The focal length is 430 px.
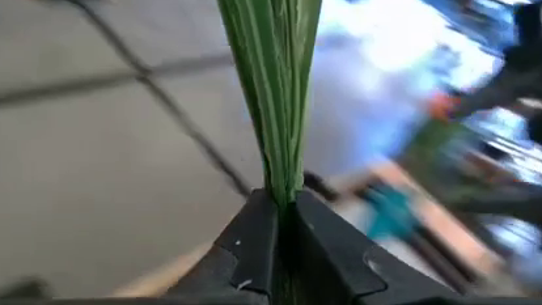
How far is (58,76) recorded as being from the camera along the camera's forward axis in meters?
1.968

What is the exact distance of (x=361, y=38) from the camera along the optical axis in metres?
3.940

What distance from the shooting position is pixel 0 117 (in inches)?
65.57

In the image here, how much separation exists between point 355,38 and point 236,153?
225.8 centimetres

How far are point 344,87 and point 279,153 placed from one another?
10.251ft

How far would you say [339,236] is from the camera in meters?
0.080

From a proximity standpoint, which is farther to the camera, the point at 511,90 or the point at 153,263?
the point at 153,263

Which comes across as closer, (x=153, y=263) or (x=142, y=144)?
(x=153, y=263)

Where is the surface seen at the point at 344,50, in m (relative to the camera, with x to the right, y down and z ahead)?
(0.620, -0.867, 3.609)

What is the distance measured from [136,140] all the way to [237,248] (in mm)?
1918

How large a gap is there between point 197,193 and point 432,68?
2.985m

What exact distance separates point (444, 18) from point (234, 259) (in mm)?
4273

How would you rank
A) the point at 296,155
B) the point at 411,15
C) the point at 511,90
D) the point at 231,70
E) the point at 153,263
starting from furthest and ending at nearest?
the point at 411,15
the point at 231,70
the point at 153,263
the point at 511,90
the point at 296,155

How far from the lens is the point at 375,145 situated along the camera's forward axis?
8.990 ft

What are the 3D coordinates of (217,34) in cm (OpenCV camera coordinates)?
(-37.2, -81.9, 290.5)

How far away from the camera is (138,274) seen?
4.806 ft

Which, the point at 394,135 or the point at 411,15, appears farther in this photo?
the point at 411,15

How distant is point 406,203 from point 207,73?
1.950 meters

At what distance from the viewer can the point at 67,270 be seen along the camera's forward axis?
1370mm

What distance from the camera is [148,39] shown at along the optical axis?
2.508 metres

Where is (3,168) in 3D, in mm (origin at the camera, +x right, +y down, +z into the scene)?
(-999, 59, 1514)

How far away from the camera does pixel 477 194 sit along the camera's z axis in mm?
292

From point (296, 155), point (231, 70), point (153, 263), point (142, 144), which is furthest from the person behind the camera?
point (231, 70)
